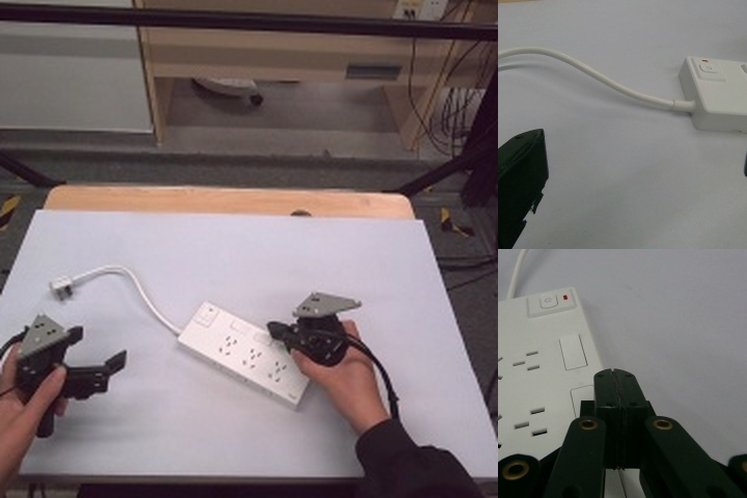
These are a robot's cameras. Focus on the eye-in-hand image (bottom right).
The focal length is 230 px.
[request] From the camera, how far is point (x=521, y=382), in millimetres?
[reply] approx. 127 millimetres
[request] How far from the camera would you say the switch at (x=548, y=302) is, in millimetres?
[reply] approx. 169 millimetres
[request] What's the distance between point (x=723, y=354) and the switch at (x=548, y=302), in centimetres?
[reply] approx. 13.8 centimetres
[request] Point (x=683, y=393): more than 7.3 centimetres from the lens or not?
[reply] yes
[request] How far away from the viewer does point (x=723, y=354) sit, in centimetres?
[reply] approx. 17.6 centimetres
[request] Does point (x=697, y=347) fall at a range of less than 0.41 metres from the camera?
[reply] yes
